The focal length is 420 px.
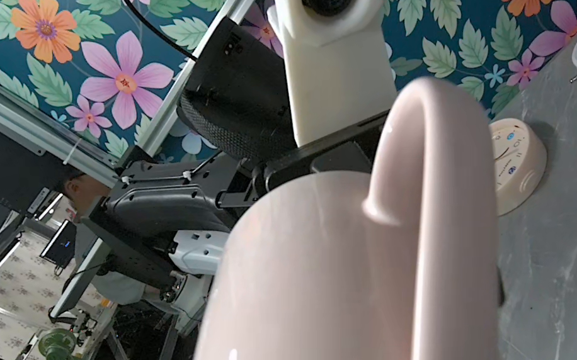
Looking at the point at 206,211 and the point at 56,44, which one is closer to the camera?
the point at 206,211

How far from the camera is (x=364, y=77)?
18.5cm

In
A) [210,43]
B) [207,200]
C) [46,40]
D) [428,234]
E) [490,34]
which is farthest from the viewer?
[46,40]

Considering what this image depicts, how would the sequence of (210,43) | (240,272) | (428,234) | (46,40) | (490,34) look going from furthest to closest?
(46,40) > (490,34) > (210,43) > (240,272) > (428,234)

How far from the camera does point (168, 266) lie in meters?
0.49

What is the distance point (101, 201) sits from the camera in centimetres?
45.4

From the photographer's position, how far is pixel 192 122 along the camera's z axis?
274mm

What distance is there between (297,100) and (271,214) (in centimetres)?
9.1

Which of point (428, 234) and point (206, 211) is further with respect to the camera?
point (206, 211)

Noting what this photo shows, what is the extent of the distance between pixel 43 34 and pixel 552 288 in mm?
746

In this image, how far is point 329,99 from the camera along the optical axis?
0.19m

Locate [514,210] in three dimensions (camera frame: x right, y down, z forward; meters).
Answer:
(0.281, 0.036, 0.489)

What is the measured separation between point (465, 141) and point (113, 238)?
0.44 meters

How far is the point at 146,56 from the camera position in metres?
0.69

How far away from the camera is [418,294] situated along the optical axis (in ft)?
0.22

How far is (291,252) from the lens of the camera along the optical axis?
9.2cm

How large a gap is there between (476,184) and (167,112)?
669mm

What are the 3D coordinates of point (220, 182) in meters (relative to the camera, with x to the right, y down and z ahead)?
(-0.051, 0.003, 0.353)

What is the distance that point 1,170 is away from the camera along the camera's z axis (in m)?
0.86

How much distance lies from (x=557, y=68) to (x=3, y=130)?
93.4 centimetres

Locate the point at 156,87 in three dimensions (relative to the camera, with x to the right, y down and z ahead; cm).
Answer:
(-19.9, -13.4, 71.2)

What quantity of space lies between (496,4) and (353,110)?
56.5 cm
